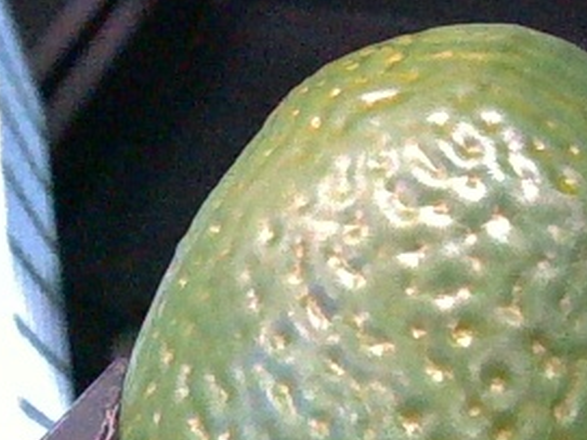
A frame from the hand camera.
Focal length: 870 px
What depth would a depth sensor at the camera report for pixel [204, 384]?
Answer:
About 7.5 centimeters
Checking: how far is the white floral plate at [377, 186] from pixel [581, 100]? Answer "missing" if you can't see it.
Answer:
missing
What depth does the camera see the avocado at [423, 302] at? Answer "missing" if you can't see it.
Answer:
About 6.9 centimeters
